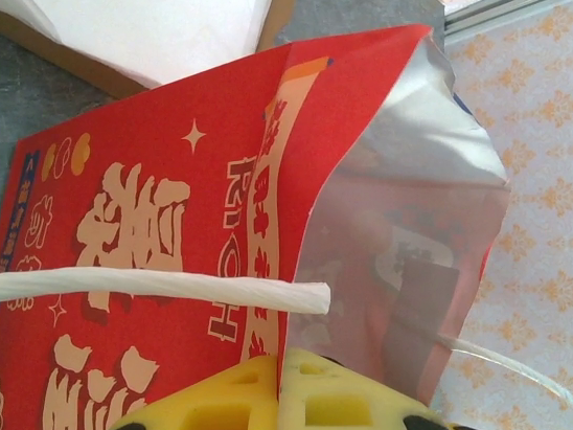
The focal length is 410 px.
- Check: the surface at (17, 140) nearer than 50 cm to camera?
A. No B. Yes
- B
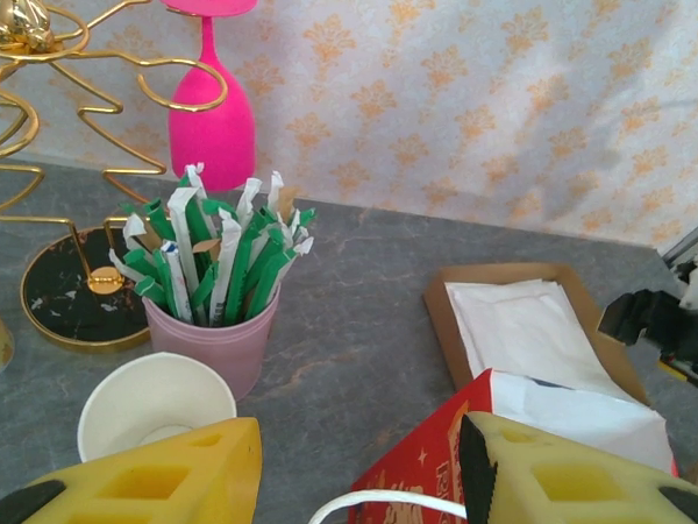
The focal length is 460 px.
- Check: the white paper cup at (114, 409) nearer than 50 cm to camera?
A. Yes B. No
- A
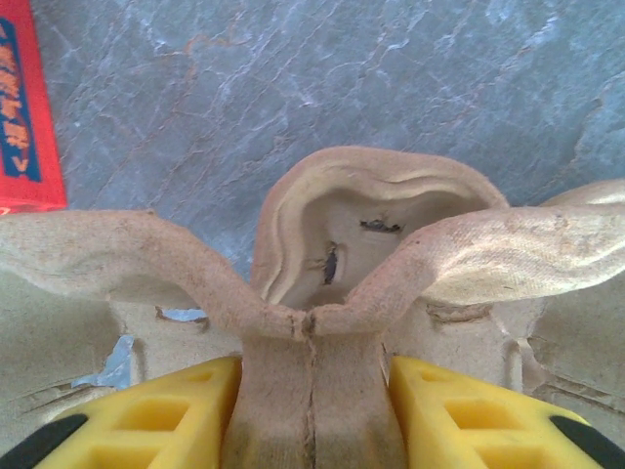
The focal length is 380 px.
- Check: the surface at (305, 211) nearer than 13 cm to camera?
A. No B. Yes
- A
